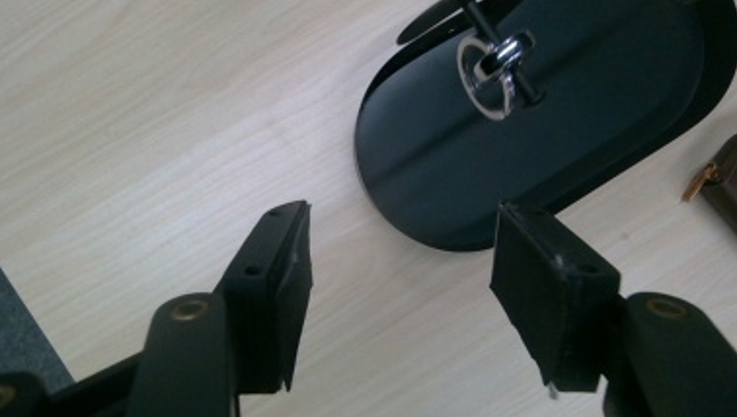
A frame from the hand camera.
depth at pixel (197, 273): 306 mm.
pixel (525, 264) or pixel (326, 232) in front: Pixel (525, 264).
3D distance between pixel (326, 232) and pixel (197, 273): 98 mm.
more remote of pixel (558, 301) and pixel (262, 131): Pixel (262, 131).
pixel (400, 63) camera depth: 310 mm.
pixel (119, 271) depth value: 302 mm.
